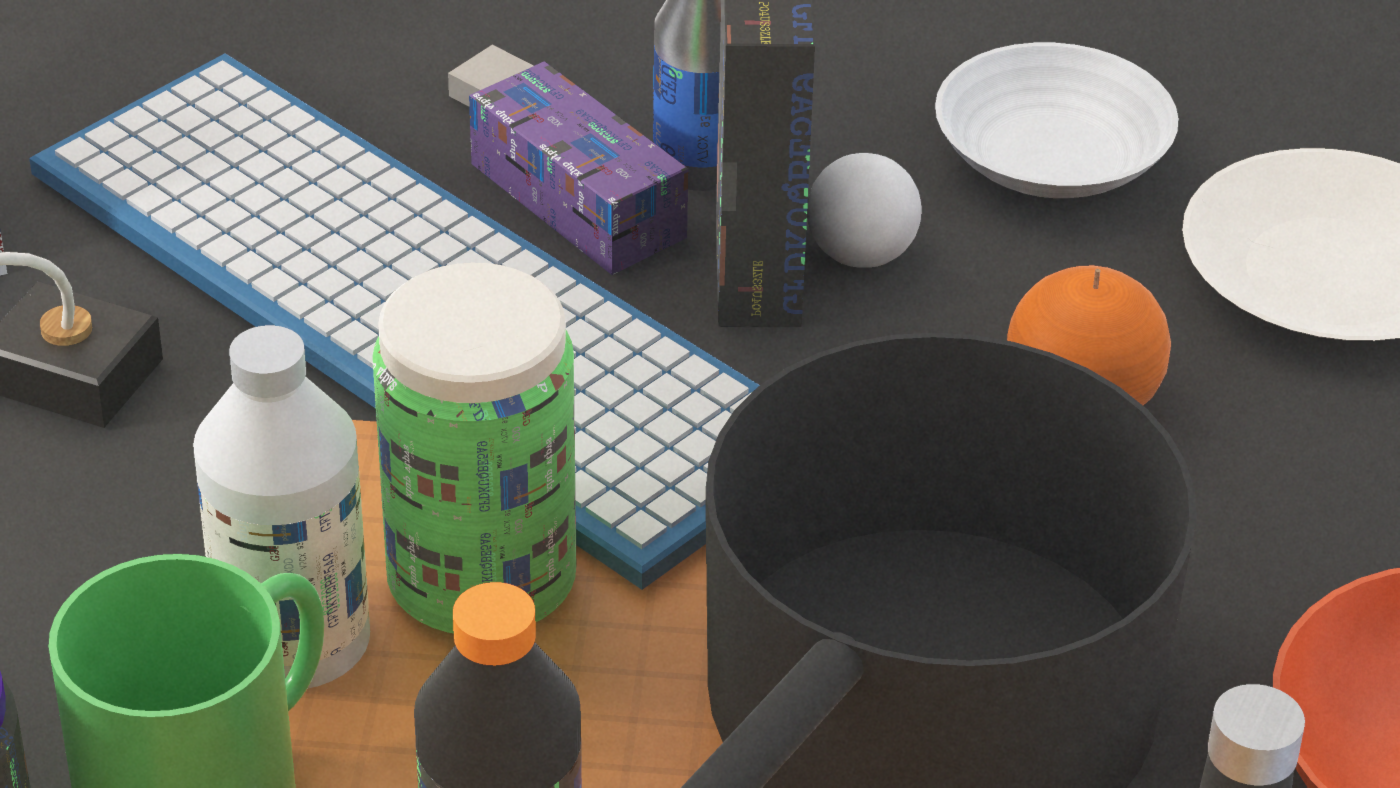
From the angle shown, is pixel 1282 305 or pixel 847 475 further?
pixel 1282 305

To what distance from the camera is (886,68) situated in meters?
1.758

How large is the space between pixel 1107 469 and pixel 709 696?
0.197m

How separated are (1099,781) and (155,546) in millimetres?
438

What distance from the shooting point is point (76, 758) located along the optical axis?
127.8 centimetres

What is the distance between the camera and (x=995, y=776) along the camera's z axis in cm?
130.2

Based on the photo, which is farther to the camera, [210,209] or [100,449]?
[210,209]

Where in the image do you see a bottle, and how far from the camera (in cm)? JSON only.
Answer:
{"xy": [497, 703], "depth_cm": 120.0}

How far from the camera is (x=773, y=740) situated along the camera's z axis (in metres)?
1.211

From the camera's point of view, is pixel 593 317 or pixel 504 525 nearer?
pixel 504 525

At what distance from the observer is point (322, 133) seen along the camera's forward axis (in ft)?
5.488

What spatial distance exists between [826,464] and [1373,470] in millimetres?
272

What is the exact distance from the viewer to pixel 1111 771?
134.0 cm

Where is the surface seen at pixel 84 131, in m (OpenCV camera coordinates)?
(-0.316, -0.135, 1.676)

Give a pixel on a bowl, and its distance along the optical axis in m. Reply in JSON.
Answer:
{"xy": [1056, 118], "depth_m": 1.719}

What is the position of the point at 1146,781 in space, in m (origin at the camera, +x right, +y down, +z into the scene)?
(0.187, 0.163, 1.370)

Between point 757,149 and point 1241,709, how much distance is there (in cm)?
51.1

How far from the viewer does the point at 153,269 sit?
161.8 centimetres

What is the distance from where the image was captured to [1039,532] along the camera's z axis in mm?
1456
